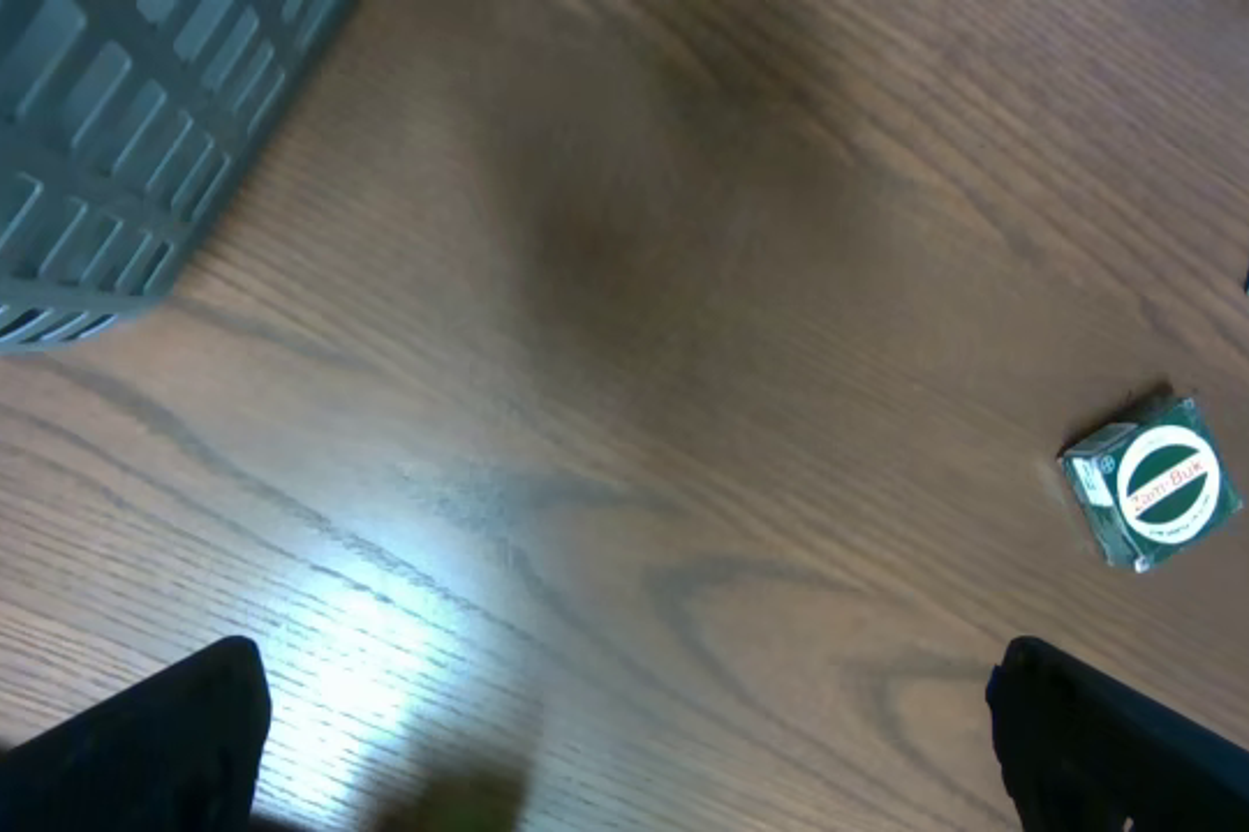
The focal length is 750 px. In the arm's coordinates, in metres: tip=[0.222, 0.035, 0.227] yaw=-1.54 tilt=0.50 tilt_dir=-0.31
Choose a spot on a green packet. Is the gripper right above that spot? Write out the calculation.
Green packet: pixel (1148, 481)
Spot straight below the gripper: (525, 499)
Gap right in the picture ≈ 0.290 m
Gap up in the picture ≈ 0.007 m
Picture right, in the arm's axes = (cos(yaw), sin(yaw)) = (cos(-1.54), sin(-1.54)) = (0.031, -1.000)
Picture up, in the arm's axes = (-sin(yaw), cos(yaw)) = (1.000, 0.031)
Move = gap right · picture right + gap up · picture up = 0.290 · (0.031, -1.000) + 0.007 · (1.000, 0.031) = (0.016, -0.290) m
Goal = tip + move = (0.222, 0.035) + (0.016, -0.290) = (0.238, -0.255) m
Distance to move = √(0.016² + (-0.290)²) = 0.290 m
Lined up (within 0.02 m)? 0.290 ≥ 0.02, so no
